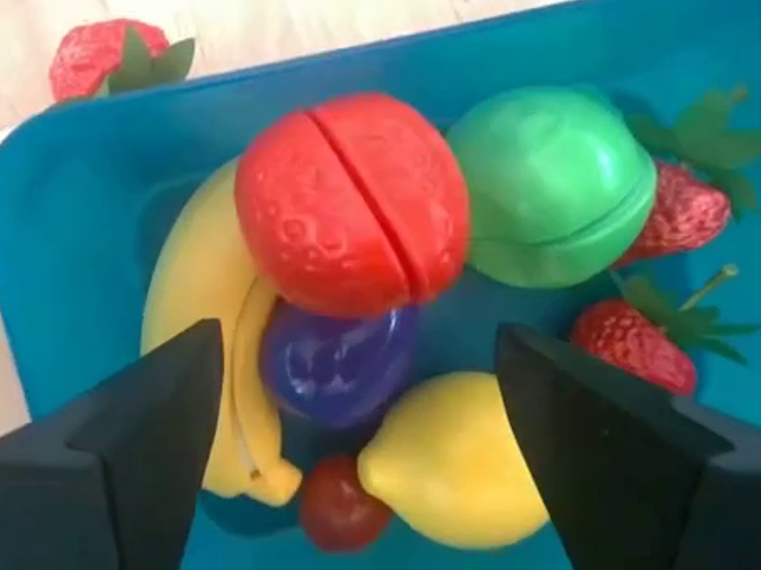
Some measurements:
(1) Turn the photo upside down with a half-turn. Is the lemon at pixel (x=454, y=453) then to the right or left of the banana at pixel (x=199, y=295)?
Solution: Left
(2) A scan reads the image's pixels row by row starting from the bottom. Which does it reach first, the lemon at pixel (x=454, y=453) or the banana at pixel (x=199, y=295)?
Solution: The lemon
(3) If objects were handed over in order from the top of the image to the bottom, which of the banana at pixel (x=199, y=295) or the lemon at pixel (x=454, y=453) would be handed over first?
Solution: The banana
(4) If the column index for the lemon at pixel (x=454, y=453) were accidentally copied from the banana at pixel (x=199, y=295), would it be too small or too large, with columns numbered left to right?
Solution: Too small
